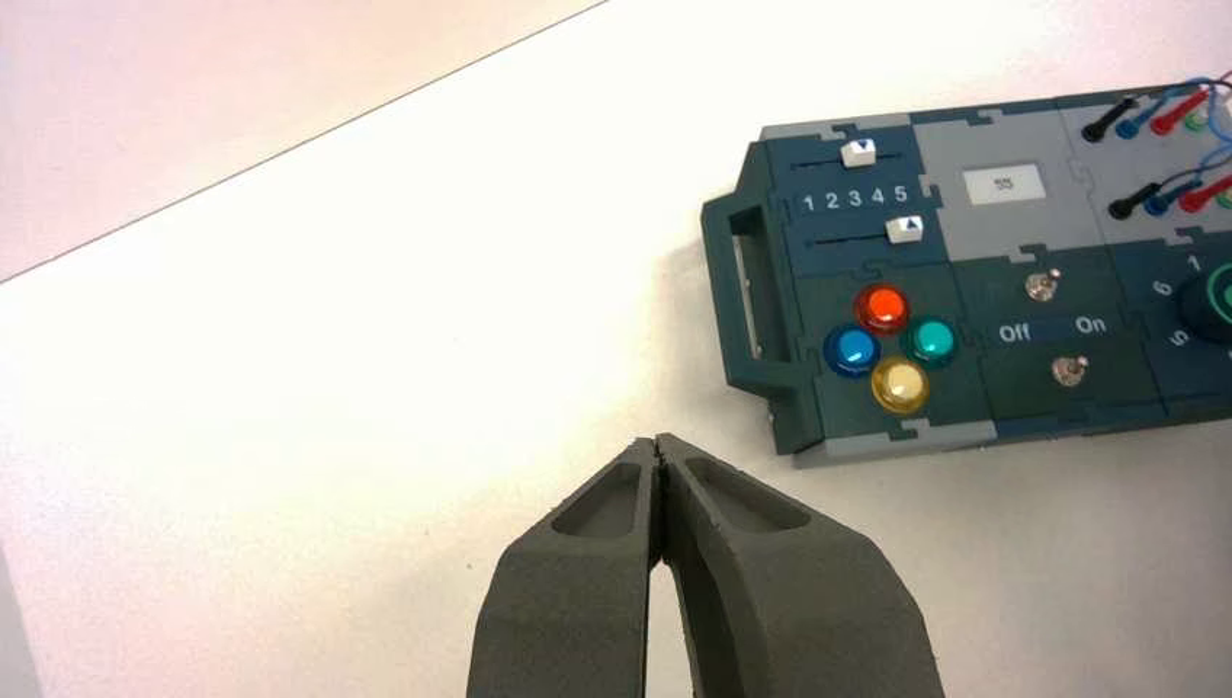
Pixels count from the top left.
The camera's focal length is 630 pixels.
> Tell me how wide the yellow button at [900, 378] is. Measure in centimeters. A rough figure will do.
around 3 cm
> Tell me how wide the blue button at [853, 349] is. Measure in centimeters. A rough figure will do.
around 3 cm
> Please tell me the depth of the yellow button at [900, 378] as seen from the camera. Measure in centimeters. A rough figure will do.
around 36 cm
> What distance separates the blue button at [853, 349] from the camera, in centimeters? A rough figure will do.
around 37 cm
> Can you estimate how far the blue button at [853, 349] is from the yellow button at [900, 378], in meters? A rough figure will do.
around 0.03 m
